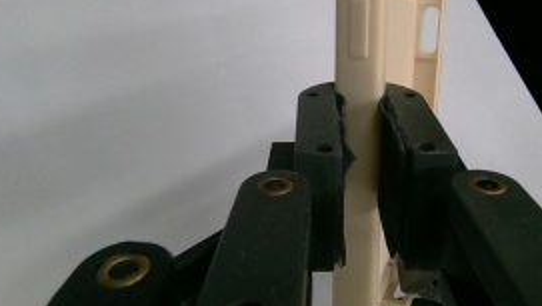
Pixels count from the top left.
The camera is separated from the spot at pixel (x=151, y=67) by 21.9 cm.
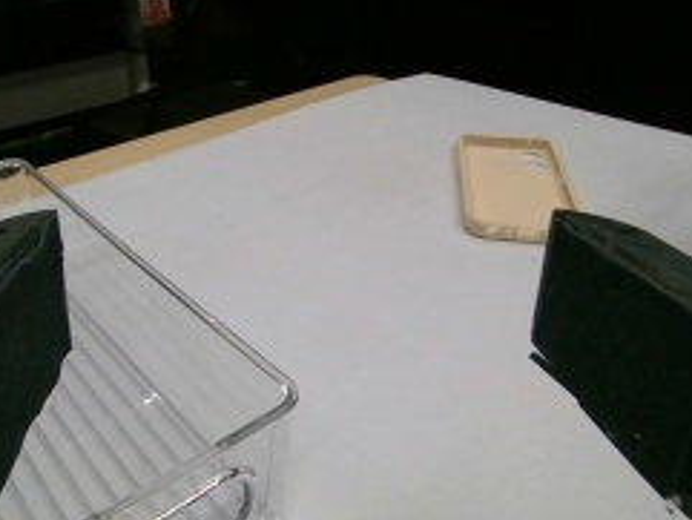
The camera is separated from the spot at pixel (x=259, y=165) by 52.9 cm.
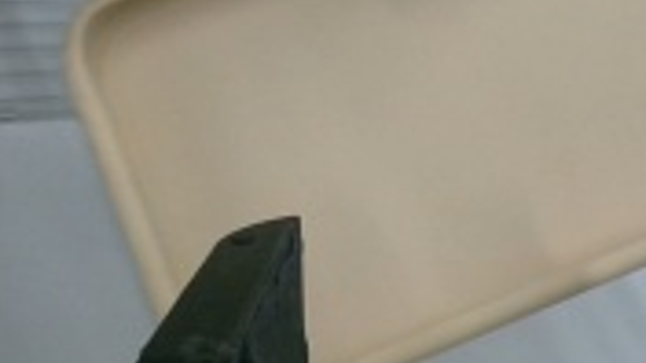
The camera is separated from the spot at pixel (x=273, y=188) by 14.1 cm.
